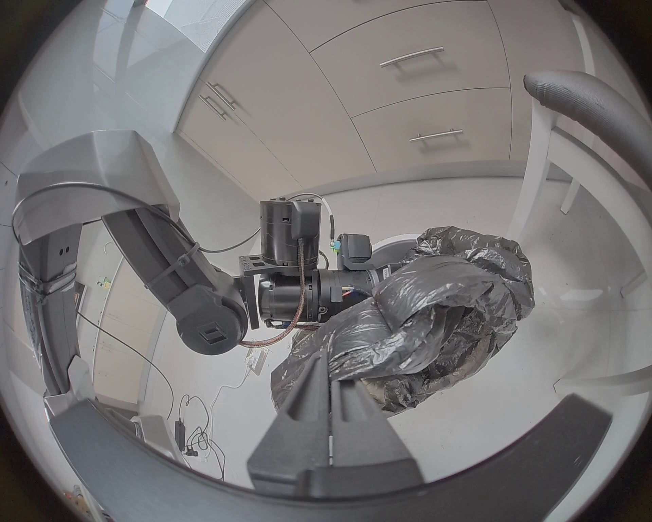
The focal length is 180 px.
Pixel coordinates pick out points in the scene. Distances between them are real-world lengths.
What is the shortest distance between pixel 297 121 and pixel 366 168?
29.5 centimetres

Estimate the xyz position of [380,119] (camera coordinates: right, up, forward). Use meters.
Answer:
(0.156, 0.412, 0.410)

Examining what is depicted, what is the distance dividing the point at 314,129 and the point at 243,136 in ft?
1.069

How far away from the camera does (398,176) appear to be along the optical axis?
2.083 ft

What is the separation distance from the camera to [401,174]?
2.039 feet

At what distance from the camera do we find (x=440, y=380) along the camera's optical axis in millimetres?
154

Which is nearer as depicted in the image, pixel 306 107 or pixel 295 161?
pixel 306 107

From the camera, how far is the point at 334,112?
0.432m

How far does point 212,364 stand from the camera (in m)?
0.767

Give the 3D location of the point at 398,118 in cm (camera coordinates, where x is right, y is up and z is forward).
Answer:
(20.1, 40.4, 38.8)

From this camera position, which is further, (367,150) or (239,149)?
(239,149)

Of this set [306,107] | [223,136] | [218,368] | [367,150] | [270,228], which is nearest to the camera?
[270,228]

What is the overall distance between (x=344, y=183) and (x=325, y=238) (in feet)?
0.896

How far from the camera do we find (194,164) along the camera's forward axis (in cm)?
72.5

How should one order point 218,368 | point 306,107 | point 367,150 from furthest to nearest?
1. point 218,368
2. point 367,150
3. point 306,107

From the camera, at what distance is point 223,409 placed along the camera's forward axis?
59.7 centimetres

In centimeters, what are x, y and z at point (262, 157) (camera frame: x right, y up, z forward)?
(-28.5, 46.8, 69.0)

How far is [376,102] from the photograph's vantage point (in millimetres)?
368

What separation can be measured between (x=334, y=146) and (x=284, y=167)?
276mm

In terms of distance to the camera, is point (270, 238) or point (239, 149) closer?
point (270, 238)

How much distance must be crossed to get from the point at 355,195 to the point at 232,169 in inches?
26.35

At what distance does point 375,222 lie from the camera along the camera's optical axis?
0.642m

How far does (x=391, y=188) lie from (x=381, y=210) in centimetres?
12.5
